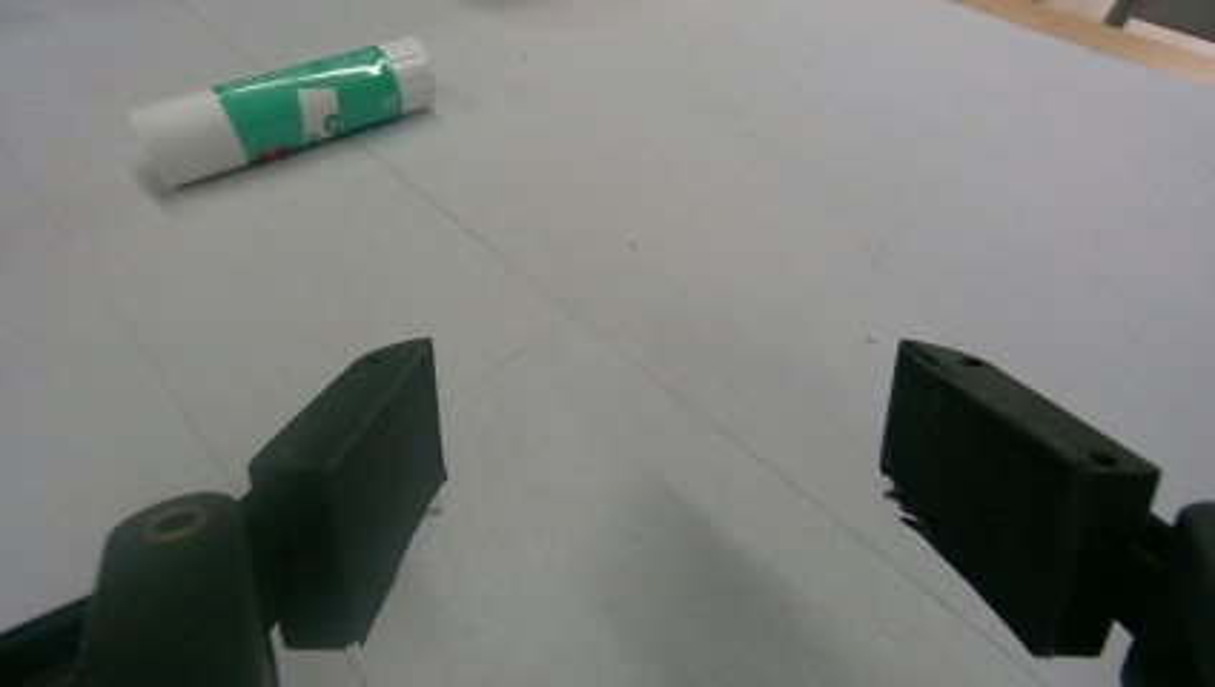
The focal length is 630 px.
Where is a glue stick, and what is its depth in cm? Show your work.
Pixel: (279, 110)
Opposite edges: (144, 151), (431, 69)
Size in the image = sqrt((431 - 144)^2 + (151 - 69)^2) = 298 px
Physical size ≈ 9.5 cm
Distance from the camera = focal length * physical size / size in the image = 630 * 9.5 / 298 = 20.1 cm
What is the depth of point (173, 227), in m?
0.195
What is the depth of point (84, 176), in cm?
21.1
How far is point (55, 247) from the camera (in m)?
0.187
